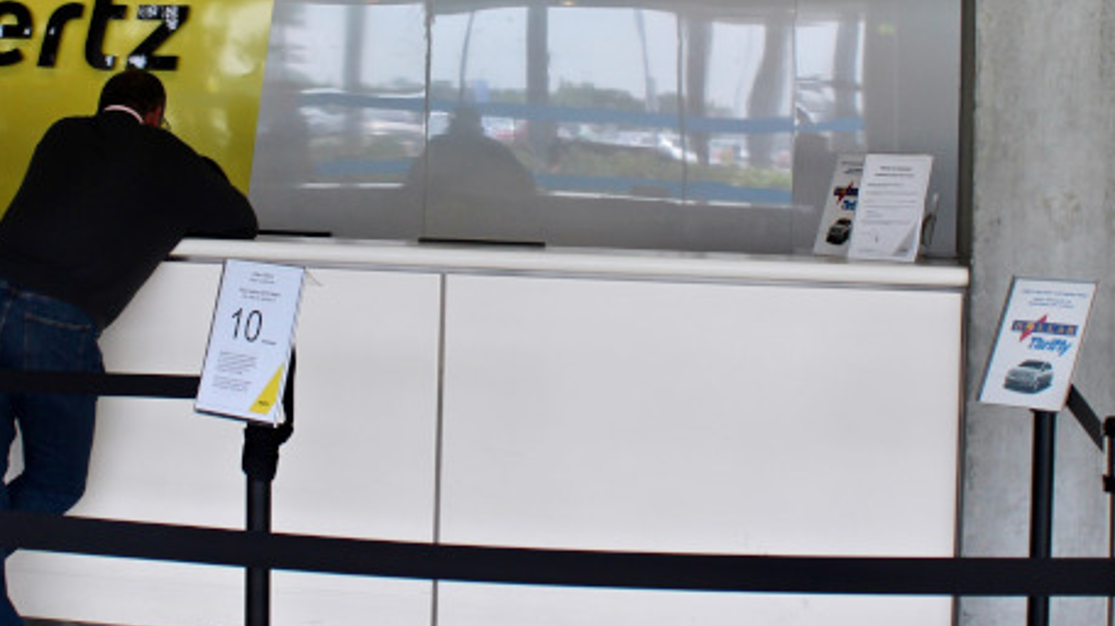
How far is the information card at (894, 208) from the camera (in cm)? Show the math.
Edge pixels: (899, 153), (881, 261)
Actual size ≈ 29.9 cm
Size in the image = √((899 - 881)² + (261 - 153)²) = 109 px
Focal length ≈ 1540 px
Distance from the camera = focal length · actual size / size in the image = 1540 · 29.9 / 109 = 422.4 cm
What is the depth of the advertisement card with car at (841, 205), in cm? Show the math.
Edge pixels: (849, 155), (829, 256)
Actual size ≈ 31.4 cm
Size in the image = √((849 - 829)² + (256 - 155)²) = 103 px
Distance from the camera = focal length · actual size / size in the image = 1540 · 31.4 / 103 = 469.5 cm
